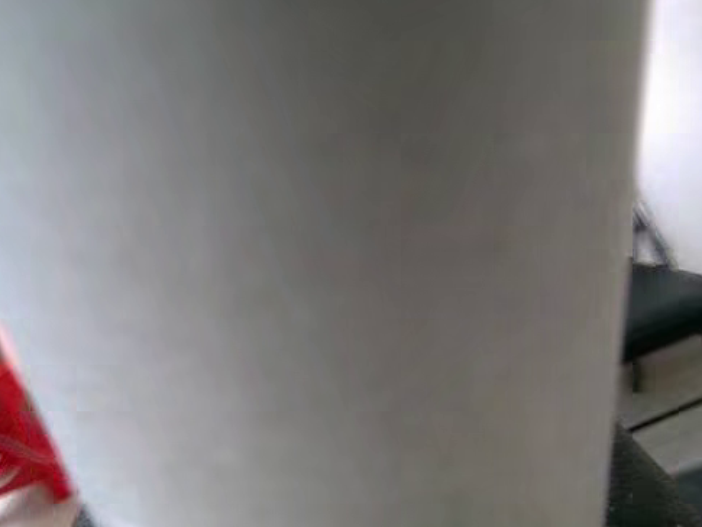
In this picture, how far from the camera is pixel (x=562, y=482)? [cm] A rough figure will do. 6 centimeters
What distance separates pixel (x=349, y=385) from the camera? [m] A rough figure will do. 0.05 meters
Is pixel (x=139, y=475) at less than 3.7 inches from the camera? yes
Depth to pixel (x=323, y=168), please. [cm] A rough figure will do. 5 centimeters
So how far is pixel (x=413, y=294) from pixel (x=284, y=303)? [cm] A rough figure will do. 1 centimeter
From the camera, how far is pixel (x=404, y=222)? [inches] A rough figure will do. 2 inches
